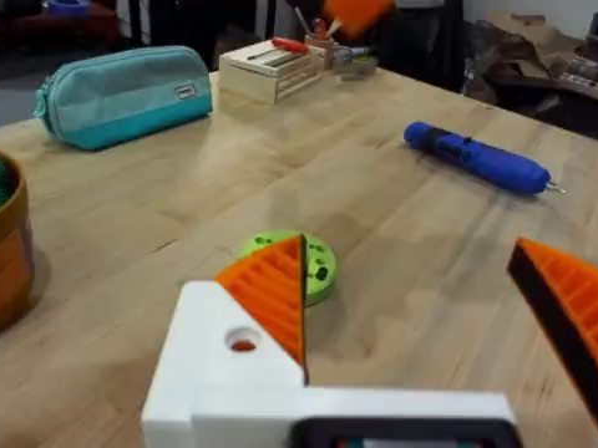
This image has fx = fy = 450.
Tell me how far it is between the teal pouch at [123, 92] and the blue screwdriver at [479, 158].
about 47.0 cm
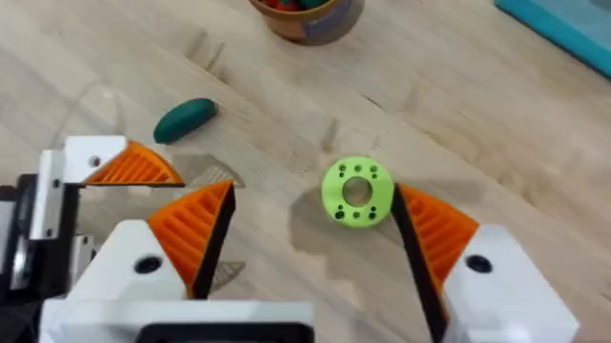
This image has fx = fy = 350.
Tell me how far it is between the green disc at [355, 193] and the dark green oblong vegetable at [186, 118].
about 22.1 cm
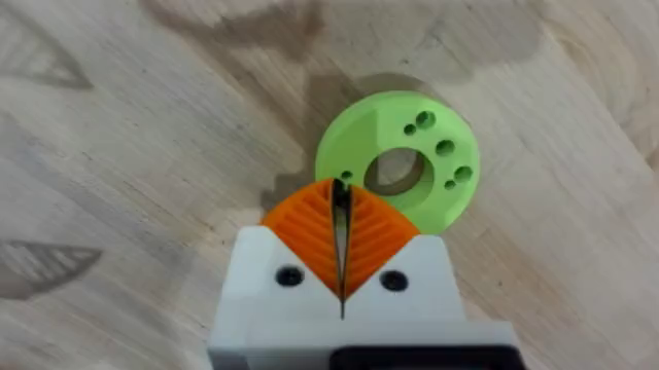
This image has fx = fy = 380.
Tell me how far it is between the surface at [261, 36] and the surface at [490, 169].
about 15.6 cm
